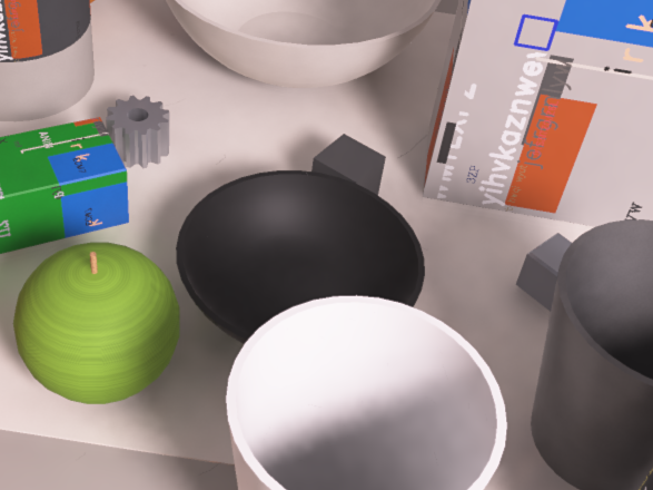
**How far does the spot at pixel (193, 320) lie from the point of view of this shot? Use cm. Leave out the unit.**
47.3

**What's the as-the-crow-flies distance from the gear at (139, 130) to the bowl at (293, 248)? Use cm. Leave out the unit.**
10.5

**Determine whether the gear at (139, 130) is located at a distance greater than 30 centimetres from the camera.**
Yes

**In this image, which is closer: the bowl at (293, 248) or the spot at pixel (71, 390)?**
spot at pixel (71, 390)

